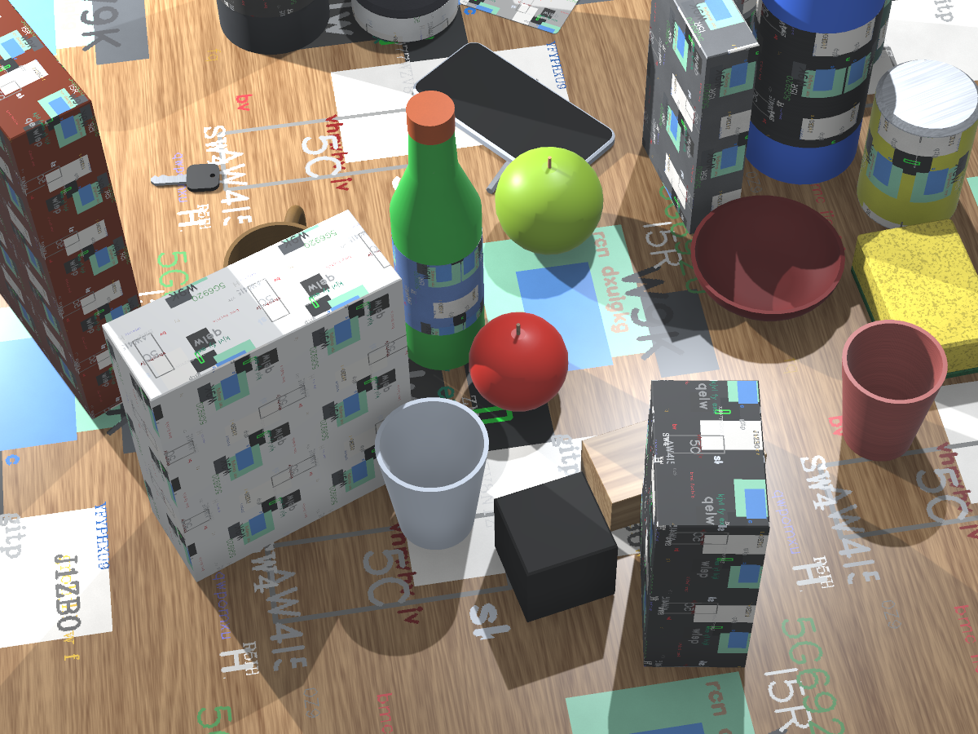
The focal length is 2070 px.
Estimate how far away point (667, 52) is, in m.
1.439
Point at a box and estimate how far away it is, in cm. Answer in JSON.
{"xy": [264, 391], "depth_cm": 122.9}
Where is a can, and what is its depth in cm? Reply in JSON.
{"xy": [918, 143], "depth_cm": 142.5}
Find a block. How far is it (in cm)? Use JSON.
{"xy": [555, 546], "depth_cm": 128.1}
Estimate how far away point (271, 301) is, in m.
1.216
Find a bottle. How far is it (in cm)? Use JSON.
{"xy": [438, 239], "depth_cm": 132.5}
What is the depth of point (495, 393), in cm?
138.1
